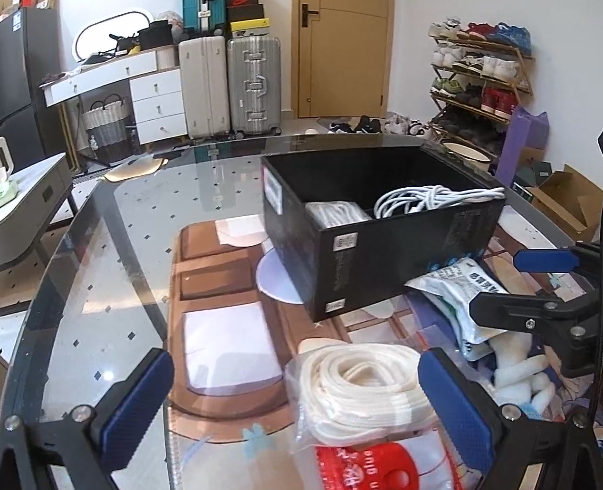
### depth from camera for point column 443, row 104
(Unit: m)
The camera is separated from point column 443, row 104 by 1.815 metres.

### Point column 211, row 234 — depth (m)?
From the lens, point column 211, row 234 is about 0.270 metres away.

### depth of point column 212, row 269
(Unit: m)
The depth of point column 212, row 269 is 0.230 metres.

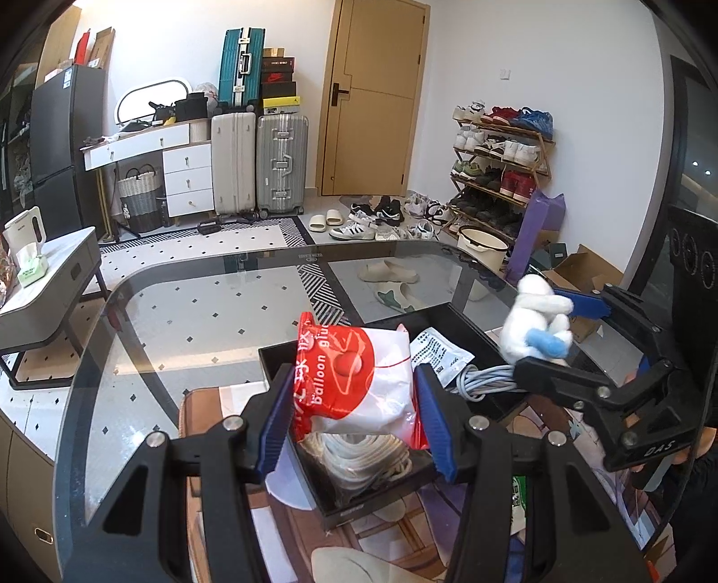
### depth from camera for point column 378, row 491
(Unit: m)
The camera is separated from point column 378, row 491 by 0.109 metres.

### Point column 219, row 249 — depth (m)?
From the lens, point column 219, row 249 is about 1.385 metres away.

### depth of point column 258, row 209
(Unit: m)
The depth of point column 258, row 209 is 1.796 metres.

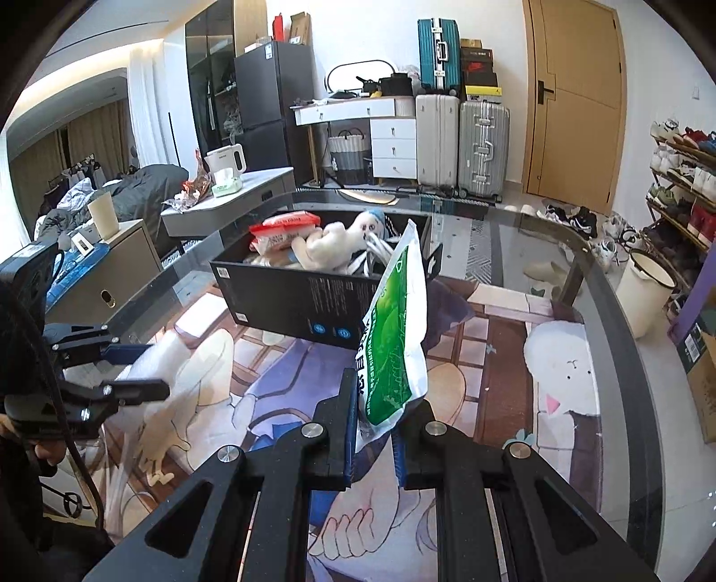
### depth from camera for point column 479, row 90
(Unit: m)
The camera is separated from point column 479, row 90 by 1.314 metres.

### Point column 533, row 435 — depth (m)?
From the lens, point column 533, row 435 is about 0.153 metres away.

### depth of point column 380, row 89
(Unit: m)
The depth of point column 380, row 89 is 1.526 metres.

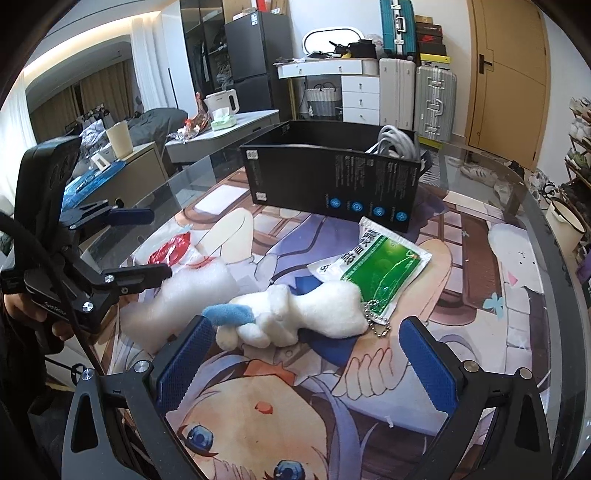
### depth from camera for point column 198, row 149
(Unit: m)
The camera is separated from point column 198, row 149 by 1.038 metres.

### Point column 206, row 367 — depth (m)?
From the lens, point column 206, row 367 is about 0.128 metres away.

### depth of point column 280, row 310
(Unit: m)
The depth of point column 280, row 310 is 0.126 metres.

